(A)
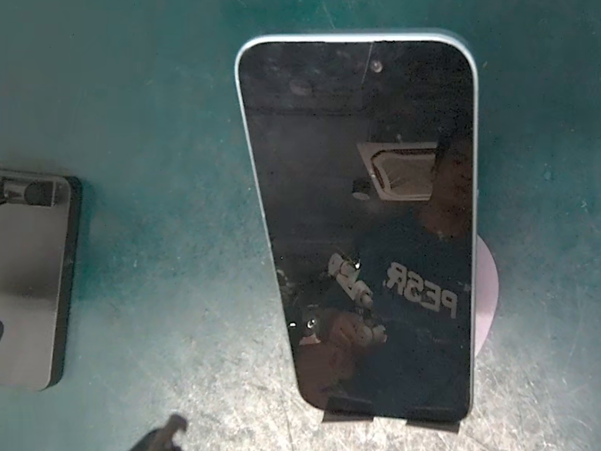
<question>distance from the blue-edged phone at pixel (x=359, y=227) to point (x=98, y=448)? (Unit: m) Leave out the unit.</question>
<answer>0.242</answer>
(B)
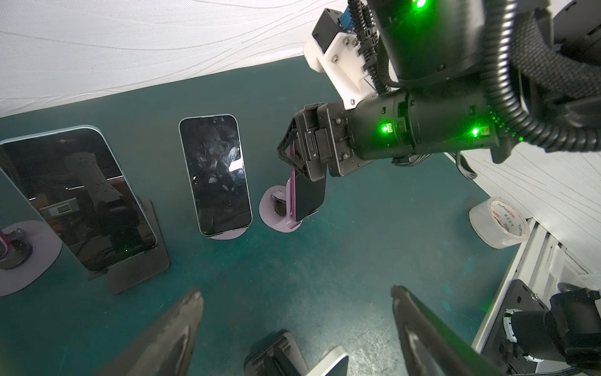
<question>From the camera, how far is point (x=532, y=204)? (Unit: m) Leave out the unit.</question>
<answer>0.524</answer>
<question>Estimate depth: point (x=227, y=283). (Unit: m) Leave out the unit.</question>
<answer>0.307</answer>
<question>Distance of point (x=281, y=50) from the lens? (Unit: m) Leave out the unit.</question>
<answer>0.610</answer>
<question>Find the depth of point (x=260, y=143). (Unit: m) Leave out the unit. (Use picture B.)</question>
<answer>0.448</answer>
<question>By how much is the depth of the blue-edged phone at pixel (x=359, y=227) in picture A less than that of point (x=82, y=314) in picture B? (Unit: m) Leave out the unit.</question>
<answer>0.085</answer>
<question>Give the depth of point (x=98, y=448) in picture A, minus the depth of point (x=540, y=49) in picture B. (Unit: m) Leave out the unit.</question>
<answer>0.237</answer>
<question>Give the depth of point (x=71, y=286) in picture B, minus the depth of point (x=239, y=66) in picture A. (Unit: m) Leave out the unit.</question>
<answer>0.113</answer>
